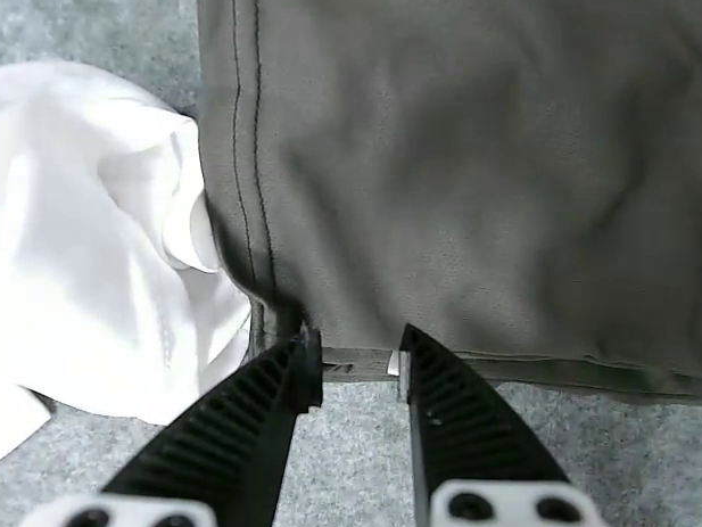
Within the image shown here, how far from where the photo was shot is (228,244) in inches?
6.87

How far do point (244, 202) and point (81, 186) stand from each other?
0.049 metres

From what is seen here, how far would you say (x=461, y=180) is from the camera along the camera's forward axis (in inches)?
6.94

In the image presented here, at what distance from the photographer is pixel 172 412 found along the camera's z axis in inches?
6.71

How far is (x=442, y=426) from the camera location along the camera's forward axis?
0.306ft

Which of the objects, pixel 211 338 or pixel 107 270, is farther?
pixel 211 338

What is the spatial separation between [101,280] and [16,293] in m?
0.021

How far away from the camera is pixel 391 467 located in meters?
0.206

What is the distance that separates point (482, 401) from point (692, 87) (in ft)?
0.456

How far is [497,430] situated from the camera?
9.2cm

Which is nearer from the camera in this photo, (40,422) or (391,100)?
(391,100)

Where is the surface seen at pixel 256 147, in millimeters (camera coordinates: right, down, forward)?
(-32, -39, 173)

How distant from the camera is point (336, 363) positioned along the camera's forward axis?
192 mm

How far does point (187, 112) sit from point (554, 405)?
17.0 cm

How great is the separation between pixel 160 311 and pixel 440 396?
0.310 ft

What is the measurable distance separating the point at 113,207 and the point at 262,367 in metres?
0.075

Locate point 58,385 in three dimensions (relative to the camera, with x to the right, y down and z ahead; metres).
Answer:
(-0.086, 0.036, 0.152)

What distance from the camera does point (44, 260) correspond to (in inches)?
5.23

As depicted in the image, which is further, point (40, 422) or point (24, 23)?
point (40, 422)

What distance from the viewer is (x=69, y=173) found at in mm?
142

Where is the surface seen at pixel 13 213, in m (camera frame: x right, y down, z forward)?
(-0.084, -0.012, 0.128)
